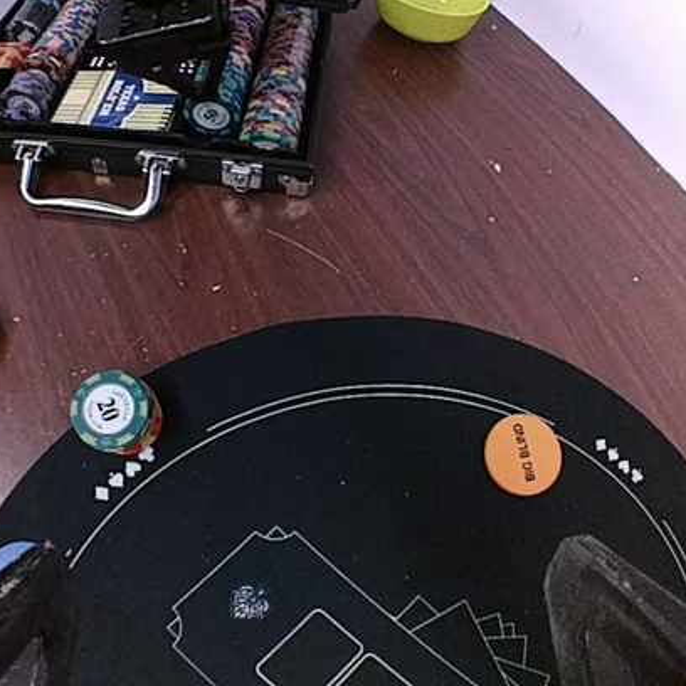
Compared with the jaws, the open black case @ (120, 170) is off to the left.
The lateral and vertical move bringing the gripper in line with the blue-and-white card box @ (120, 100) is 5.3 inches to the left and 2.1 inches up.
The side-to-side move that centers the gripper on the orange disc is 4.8 inches to the right.
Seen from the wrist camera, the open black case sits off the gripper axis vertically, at 0.2 inches up.
